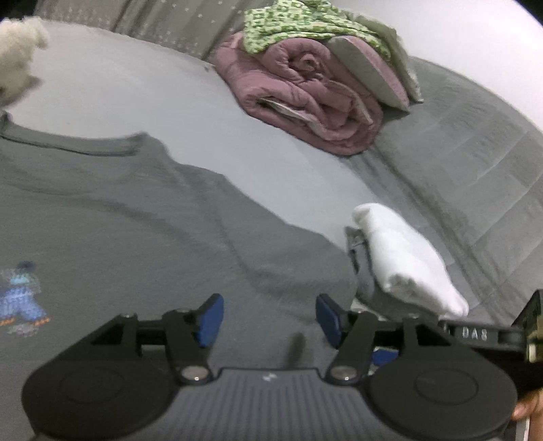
Q: What is the depth value of the rolled pink quilt in cm?
A: 63.7
Q: Nearer to camera: the spot at pixel (115, 332), or the spot at pixel (488, 243)?
A: spot at pixel (115, 332)
Q: Do you see a pale grey bed sheet anywhere? Answer yes or no.
A: yes
